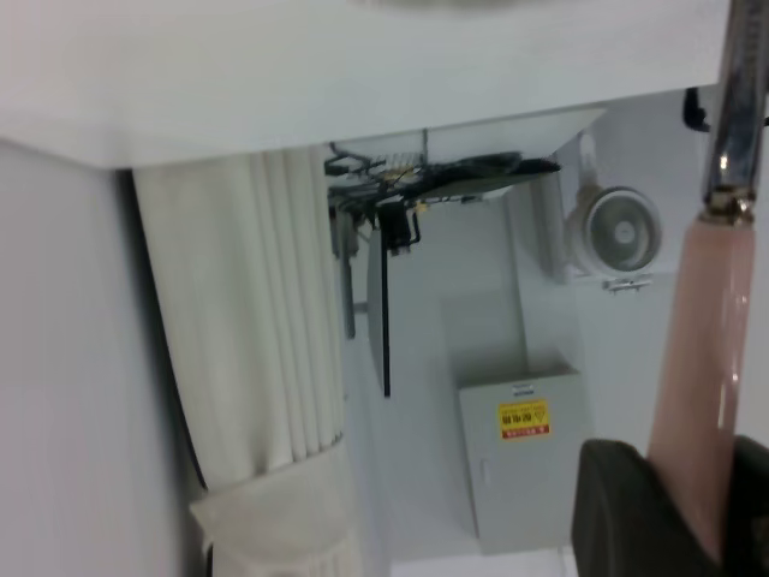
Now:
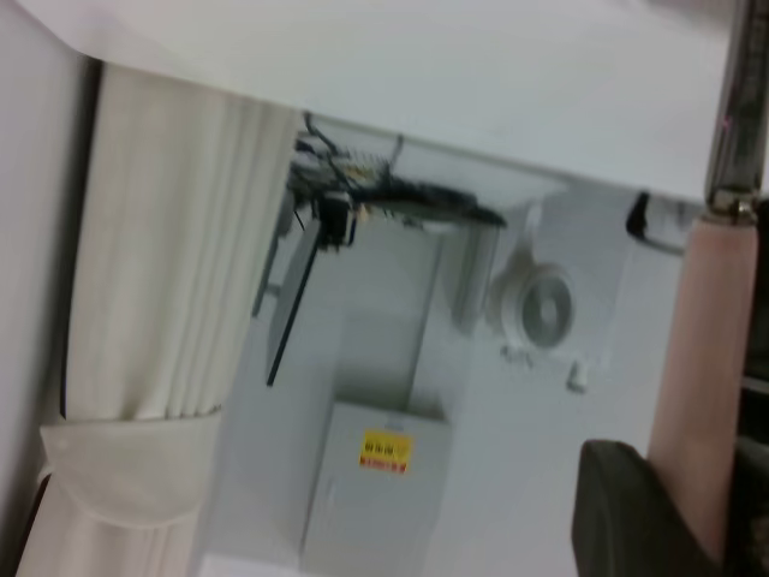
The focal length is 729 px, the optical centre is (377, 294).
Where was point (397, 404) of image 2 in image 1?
[518, 371]
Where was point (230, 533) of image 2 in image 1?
[404, 543]
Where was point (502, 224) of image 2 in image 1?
[555, 167]
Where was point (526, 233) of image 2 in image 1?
[585, 164]
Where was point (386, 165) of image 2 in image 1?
[421, 157]
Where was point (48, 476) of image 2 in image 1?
[211, 547]
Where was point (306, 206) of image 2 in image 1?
[364, 220]
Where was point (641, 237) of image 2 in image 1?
[702, 128]
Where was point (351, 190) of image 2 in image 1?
[399, 190]
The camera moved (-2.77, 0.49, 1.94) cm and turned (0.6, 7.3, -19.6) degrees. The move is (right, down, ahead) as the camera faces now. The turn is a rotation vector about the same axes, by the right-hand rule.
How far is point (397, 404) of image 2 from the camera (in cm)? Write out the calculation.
Same point in image 1: (518, 371)
Lens distortion: small
Corrected for the turn = (518, 371) rotated by (-0.6, -7.3, 19.6) degrees = (391, 404)
Disparity in x = 391 − 397 = -6 px, too small to triangulate
Depth by eye ≈ 308.6 cm
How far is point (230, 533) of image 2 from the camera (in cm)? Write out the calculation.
Same point in image 1: (404, 543)
Lens distortion: small
Corrected for the turn = (404, 543) rotated by (-0.6, -7.3, 19.6) degrees = (225, 533)
Disparity in x = 225 − 230 = -5 px, too small to triangulate
Depth by eye ≈ 307.7 cm
